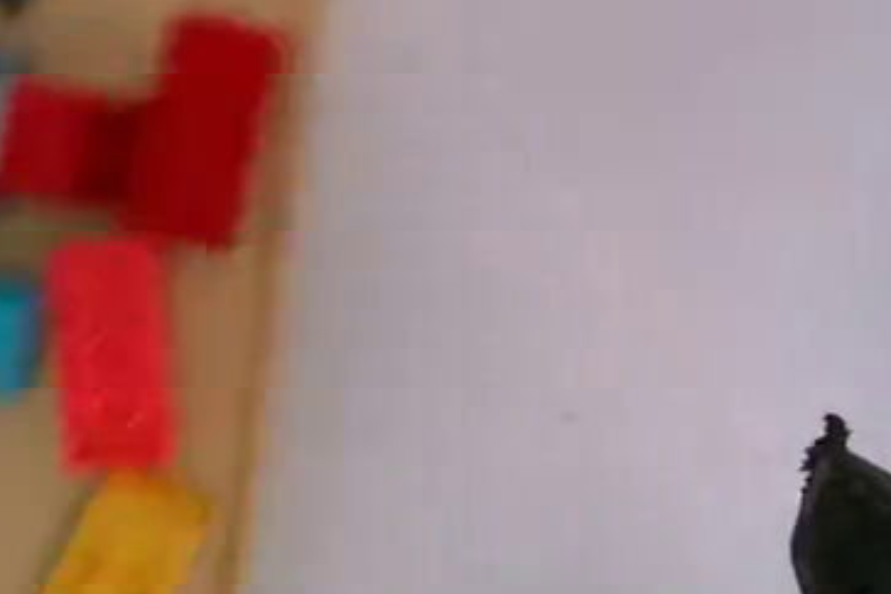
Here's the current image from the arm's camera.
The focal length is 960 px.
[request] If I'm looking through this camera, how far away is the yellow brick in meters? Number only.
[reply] 0.262
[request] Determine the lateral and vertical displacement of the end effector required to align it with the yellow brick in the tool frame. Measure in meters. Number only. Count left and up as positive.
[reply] [0.059, -0.146]
